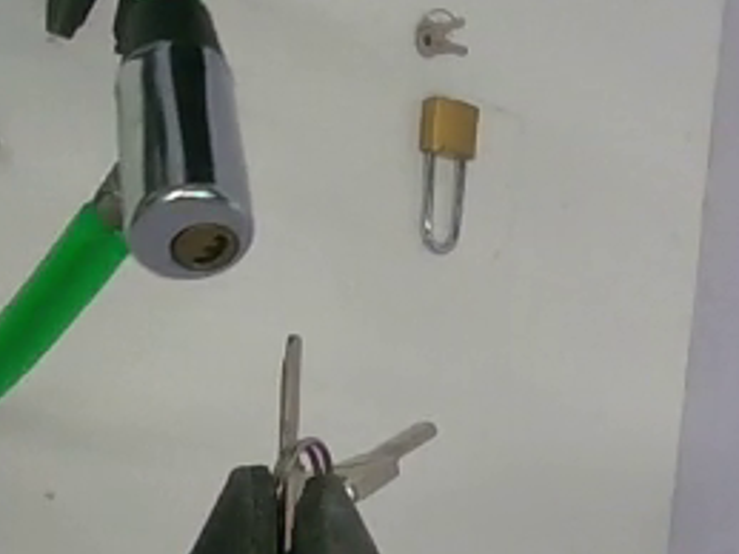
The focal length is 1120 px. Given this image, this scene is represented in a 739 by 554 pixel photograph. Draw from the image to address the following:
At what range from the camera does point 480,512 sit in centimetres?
56.6

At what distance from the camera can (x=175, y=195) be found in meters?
0.179

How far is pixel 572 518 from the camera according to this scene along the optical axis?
0.611m

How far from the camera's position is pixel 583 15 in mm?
634

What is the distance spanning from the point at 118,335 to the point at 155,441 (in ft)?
0.150

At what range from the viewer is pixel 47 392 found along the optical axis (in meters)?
0.414

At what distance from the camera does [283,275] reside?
0.491 meters

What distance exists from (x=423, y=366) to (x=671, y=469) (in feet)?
0.704

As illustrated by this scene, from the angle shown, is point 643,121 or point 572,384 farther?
point 643,121

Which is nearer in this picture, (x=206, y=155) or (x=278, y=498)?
(x=278, y=498)

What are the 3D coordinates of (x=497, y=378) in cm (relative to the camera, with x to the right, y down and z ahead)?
(6.5, 5.3, 57.8)

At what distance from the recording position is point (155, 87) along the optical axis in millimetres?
194

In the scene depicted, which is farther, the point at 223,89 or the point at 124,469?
the point at 124,469

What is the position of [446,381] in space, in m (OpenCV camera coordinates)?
(0.037, 0.052, 0.554)

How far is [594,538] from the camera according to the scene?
2.046 feet

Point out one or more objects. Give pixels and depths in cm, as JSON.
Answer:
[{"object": "small key", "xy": [443, 29], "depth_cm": 55.8}]

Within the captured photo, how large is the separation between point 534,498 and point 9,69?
0.345 metres

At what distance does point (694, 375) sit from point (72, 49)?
427 millimetres
